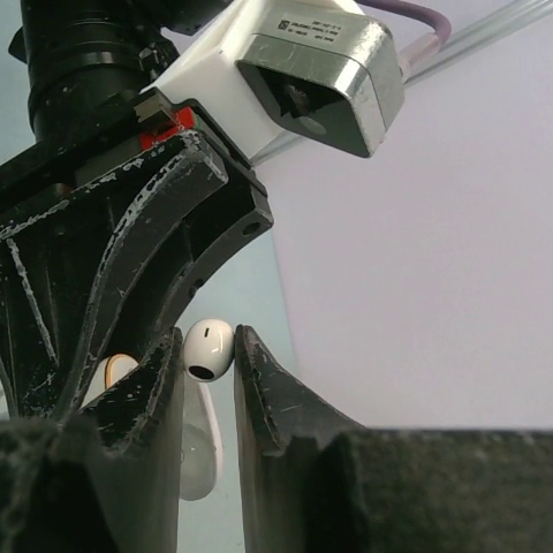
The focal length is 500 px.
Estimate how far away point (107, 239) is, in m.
0.16
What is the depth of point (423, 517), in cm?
3.1
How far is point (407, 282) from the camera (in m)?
0.77
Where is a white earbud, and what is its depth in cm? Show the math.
Pixel: (207, 346)
Opposite edges: (207, 319), (207, 381)
Size in the image = 381 - 319 = 62 px
Physical size ≈ 1.7 cm
Depth = focal length × physical size / size in the image = 500 × 1.7 / 62 = 13.7 cm
